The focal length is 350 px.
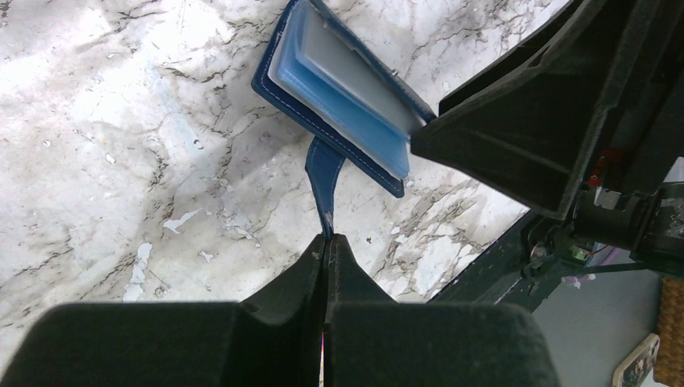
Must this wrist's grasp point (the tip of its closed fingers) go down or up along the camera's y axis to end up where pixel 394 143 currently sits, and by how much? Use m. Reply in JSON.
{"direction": "up", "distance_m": 0.046}

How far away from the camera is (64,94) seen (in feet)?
0.50

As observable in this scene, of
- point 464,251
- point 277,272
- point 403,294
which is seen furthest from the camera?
point 464,251

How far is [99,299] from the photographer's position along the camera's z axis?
17.5 cm

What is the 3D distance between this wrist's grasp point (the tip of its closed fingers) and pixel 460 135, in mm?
79

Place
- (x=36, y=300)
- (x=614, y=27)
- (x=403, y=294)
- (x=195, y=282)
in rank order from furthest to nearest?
(x=403, y=294)
(x=195, y=282)
(x=36, y=300)
(x=614, y=27)

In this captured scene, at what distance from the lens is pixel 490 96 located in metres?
0.14

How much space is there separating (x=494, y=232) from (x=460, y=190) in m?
0.07

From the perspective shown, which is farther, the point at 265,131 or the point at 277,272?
the point at 277,272

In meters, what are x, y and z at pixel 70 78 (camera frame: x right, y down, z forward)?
(-0.121, -0.053, 0.152)

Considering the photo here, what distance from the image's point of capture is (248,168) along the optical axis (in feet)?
0.66

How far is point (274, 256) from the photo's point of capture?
0.22 metres

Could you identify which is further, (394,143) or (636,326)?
(636,326)

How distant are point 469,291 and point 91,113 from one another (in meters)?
0.33

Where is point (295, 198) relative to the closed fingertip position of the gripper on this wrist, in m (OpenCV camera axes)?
(-0.024, -0.018, 0.072)

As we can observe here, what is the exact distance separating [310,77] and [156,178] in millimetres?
95

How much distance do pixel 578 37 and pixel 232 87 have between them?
0.513 ft

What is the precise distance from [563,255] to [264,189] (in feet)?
1.20

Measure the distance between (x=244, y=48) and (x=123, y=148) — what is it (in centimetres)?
8.0

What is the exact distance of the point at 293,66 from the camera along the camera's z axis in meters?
0.15

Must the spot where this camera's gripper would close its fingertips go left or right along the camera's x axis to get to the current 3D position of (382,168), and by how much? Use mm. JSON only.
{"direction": "right", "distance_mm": 26}

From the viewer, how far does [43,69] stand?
0.482 ft

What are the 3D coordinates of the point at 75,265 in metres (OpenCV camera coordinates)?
(-0.131, 0.033, 0.167)

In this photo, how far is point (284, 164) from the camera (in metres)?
0.21

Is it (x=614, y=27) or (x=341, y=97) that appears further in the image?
(x=341, y=97)

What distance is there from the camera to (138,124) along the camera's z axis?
169 mm

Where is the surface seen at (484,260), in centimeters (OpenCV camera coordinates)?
(13.6, 6.1, 34.1)
